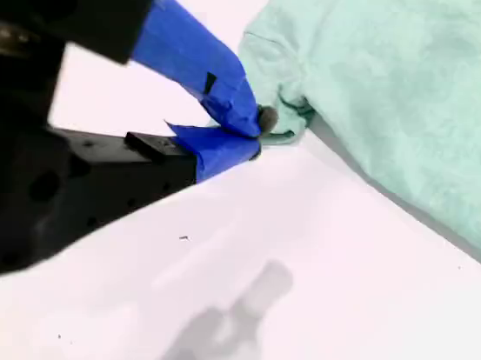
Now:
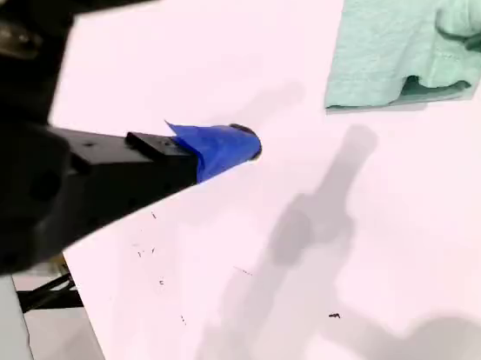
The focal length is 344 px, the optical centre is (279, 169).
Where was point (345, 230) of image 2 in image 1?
[219, 179]
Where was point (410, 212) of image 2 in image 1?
[260, 169]
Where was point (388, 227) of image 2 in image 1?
[244, 177]
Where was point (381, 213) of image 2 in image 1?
[243, 169]
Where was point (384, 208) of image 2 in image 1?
[246, 166]
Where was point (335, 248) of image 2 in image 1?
[209, 190]
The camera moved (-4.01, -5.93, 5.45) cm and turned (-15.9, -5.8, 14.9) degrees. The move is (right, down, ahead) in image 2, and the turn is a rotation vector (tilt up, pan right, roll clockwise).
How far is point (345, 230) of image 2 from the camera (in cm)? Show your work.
In image 1: (219, 179)
Lens distortion: small
Corrected for the turn = (219, 179) rotated by (15.9, 5.8, -14.9) degrees = (245, 94)
Shift in y = 94 − 230 = -136 px
Pixels from centre = 94 − 169 = -75 px
Depth = (focal length × move down − pixels from centre × move ahead) / shift = (344 × (-5.93) − (-75) × 5.45) / (-136) = (-2039.92 − (-408.75)) / (-136) = -1631.17 / (-136) = 12.0 cm
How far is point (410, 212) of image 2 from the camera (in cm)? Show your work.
In image 1: (260, 169)
Lens distortion: small
Corrected for the turn = (260, 169) rotated by (15.9, 5.8, -14.9) degrees = (283, 73)
Shift in y = 73 − 212 = -139 px
Pixels from centre = 73 − 169 = -96 px
Depth = (focal length × move down − pixels from centre × move ahead) / shift = (344 × (-5.93) − (-96) × 5.45) / (-139) = (-2039.92 − (-523.2)) / (-139) = -1516.72 / (-139) = 10.9 cm
